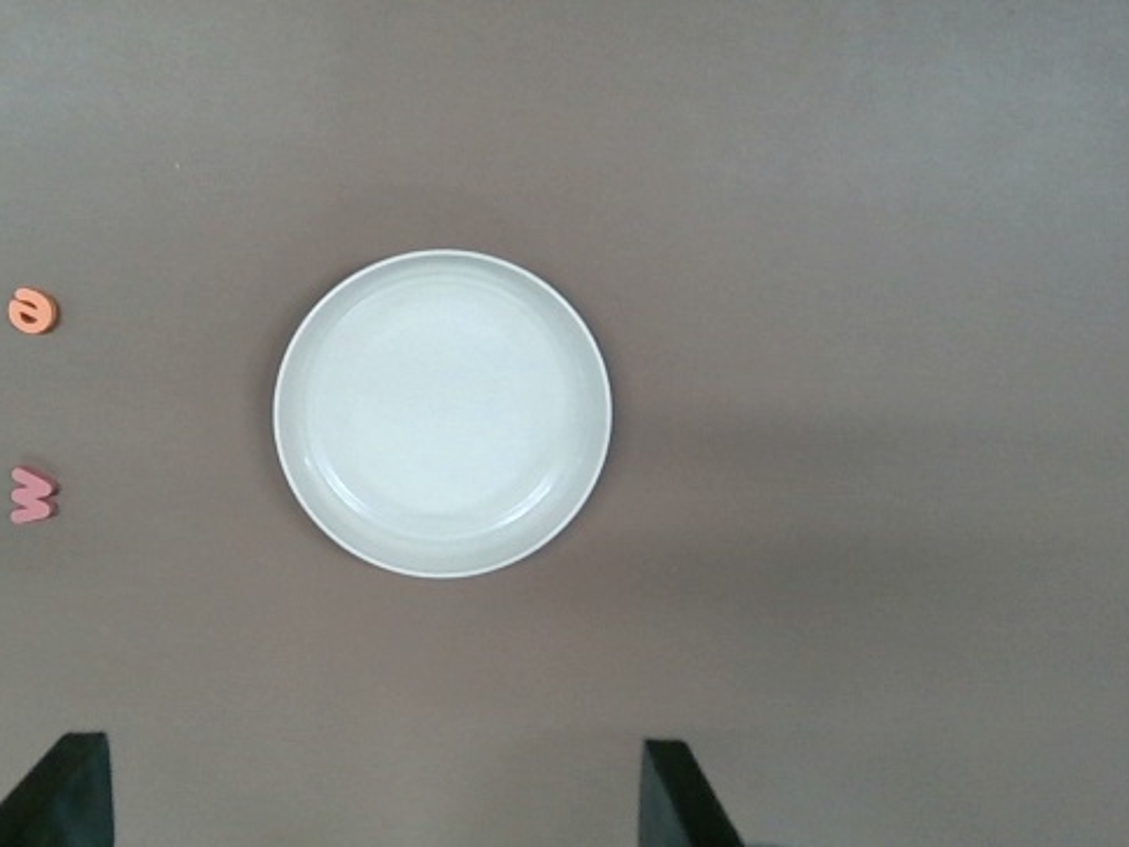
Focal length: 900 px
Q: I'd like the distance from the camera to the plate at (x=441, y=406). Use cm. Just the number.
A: 55.0
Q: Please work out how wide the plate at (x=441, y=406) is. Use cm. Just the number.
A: 19.8
